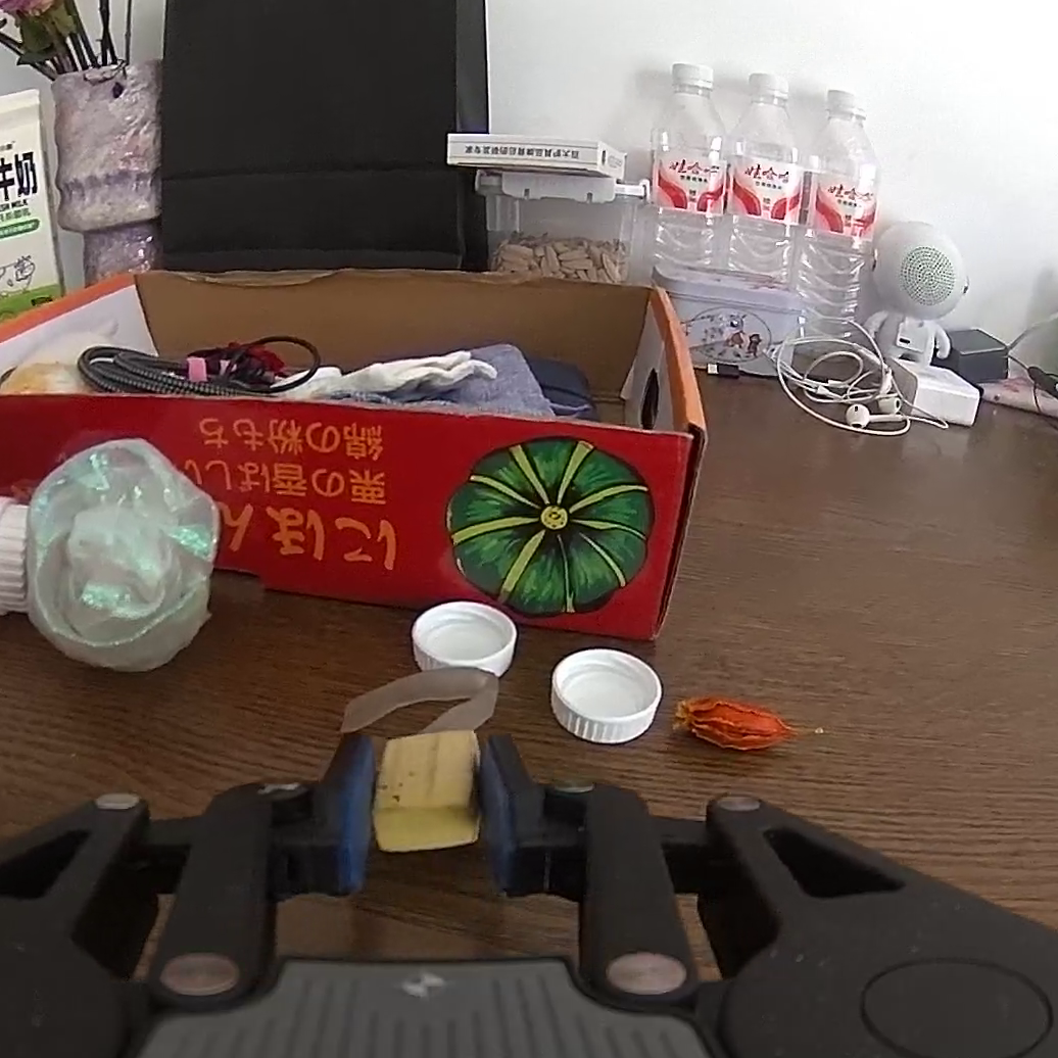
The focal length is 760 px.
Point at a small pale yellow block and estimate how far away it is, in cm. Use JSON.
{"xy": [426, 800], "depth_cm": 12.0}
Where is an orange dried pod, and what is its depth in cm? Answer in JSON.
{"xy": [732, 721], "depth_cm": 19.0}
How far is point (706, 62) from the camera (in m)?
0.486
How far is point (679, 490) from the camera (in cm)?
20.3
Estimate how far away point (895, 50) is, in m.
0.426
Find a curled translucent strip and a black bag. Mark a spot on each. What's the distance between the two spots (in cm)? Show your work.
Curled translucent strip: at (470, 687), depth ≈ 20.9 cm
Black bag: at (324, 90), depth ≈ 48.0 cm
Gap in the image plane ≈ 40.0 cm
Depth gap = 48.0 − 20.9 = 27.1 cm
Straight-line distance = √(gap in the image plane² + depth gap²) = √(40.0² + 27.1²) = 48.3 cm
